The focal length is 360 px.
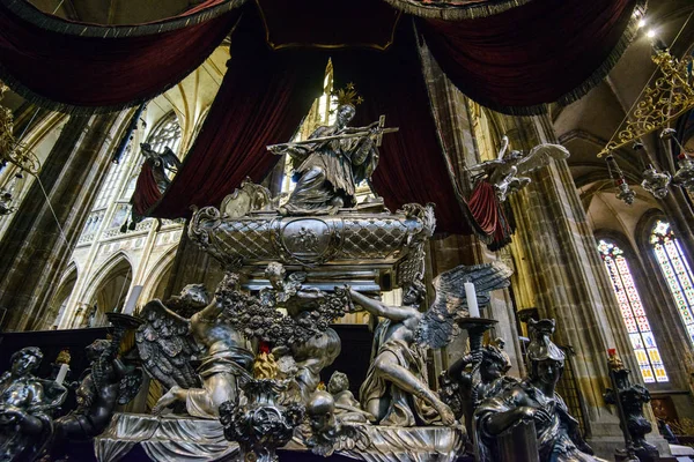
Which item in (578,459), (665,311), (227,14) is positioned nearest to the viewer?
(578,459)

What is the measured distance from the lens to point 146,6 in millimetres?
7641

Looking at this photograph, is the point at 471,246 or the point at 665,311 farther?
the point at 665,311

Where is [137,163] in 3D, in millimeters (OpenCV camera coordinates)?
(-8204, -2644, 14094)

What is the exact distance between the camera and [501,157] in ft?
12.8

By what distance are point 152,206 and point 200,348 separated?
1881mm

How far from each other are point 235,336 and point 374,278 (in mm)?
873

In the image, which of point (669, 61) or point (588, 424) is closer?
point (588, 424)

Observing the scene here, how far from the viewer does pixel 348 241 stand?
213 cm

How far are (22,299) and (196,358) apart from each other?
172 inches

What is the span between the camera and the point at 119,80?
2.97m

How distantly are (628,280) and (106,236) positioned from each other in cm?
1931

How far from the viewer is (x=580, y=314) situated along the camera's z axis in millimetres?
4500

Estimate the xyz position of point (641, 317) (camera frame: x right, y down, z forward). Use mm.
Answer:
(10681, 3127, 13086)

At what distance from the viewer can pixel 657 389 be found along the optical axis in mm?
11609

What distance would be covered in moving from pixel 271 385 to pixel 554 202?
5555 millimetres

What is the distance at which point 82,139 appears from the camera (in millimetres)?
6137

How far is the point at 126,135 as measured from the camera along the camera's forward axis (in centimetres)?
432

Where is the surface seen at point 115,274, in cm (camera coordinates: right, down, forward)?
(-763, 143, 1187)

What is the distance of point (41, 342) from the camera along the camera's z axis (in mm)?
4113

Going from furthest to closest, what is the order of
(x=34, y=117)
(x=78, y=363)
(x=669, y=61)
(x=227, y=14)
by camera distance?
1. (x=34, y=117)
2. (x=669, y=61)
3. (x=78, y=363)
4. (x=227, y=14)

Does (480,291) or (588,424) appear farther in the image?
(588,424)

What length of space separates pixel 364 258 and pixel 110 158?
609 centimetres
